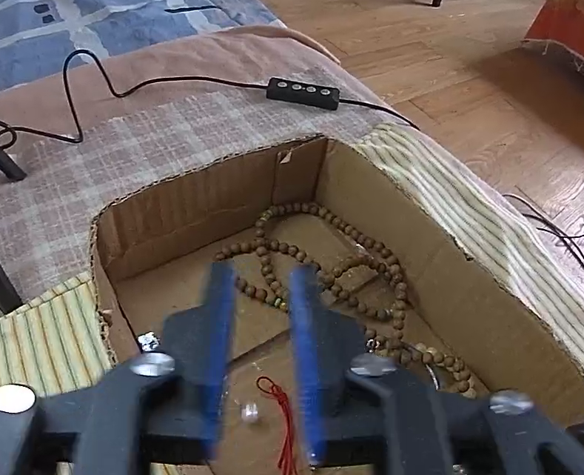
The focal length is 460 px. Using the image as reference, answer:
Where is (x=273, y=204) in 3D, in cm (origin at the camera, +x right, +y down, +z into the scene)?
(-1.2, -2.2, 30.5)

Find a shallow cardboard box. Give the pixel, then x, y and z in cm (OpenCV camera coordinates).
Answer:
(480,287), at (10.4, 3.0, 23.7)

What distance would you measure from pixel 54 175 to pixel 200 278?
0.156m

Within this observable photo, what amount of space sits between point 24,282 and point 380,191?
0.777 feet

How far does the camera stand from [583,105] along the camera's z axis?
1183mm

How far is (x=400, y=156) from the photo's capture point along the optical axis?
1.212 feet

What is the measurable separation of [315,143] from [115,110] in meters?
0.208

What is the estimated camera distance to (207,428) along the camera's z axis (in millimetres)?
73

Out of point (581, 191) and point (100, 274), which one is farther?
point (581, 191)

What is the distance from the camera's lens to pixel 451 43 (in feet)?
4.301

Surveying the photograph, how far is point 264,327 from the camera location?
0.849 feet

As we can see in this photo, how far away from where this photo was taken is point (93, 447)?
60mm

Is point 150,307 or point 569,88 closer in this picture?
point 150,307

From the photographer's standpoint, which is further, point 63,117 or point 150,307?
point 63,117

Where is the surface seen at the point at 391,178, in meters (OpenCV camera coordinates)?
(0.059, -0.034, 0.266)

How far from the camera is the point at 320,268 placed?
28.5cm

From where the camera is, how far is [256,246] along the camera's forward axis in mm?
289

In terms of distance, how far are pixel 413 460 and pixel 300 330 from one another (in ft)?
0.133
